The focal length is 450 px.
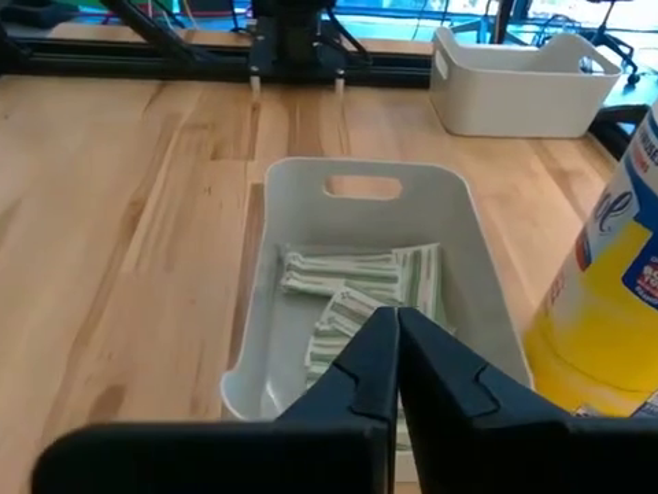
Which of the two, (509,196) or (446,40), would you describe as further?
(446,40)

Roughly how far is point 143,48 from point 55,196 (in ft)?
0.968

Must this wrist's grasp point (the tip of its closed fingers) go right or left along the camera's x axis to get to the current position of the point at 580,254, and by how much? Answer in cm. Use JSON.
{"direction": "right", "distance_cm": 10.9}

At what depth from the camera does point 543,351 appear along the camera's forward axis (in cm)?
24.8

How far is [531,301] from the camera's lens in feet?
1.096

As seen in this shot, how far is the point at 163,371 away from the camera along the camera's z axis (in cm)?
28.5

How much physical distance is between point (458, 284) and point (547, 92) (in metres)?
0.305

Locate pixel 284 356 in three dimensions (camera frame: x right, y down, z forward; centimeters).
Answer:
(-2.8, 7.0, 28.8)

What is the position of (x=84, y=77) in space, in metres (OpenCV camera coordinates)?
(-0.304, -0.211, 0.574)

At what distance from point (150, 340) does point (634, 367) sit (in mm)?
279

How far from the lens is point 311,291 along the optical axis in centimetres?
31.8

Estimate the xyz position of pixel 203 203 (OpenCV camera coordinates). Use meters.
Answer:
(-0.111, -0.039, 0.406)

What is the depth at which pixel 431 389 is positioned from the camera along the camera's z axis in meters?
0.072

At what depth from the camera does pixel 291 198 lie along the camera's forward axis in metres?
0.327

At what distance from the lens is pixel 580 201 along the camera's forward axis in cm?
42.9

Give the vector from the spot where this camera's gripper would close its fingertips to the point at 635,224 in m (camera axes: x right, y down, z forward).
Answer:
(0.107, -0.028, 0.065)

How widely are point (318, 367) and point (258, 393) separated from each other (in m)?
0.042

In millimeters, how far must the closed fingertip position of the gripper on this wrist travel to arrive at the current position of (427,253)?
239

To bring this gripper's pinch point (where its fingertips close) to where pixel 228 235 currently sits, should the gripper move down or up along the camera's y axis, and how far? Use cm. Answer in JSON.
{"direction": "up", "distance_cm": 2.8}

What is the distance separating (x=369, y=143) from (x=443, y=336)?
42.9cm

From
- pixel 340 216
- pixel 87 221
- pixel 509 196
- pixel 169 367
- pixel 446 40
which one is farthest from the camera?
pixel 446 40

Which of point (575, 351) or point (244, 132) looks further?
point (244, 132)

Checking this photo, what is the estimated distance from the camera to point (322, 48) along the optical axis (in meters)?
0.602

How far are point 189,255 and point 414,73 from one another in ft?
1.330

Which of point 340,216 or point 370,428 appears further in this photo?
point 340,216

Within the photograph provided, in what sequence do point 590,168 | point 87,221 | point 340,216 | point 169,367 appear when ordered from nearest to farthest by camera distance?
point 169,367, point 340,216, point 87,221, point 590,168

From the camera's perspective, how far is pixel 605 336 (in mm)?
199
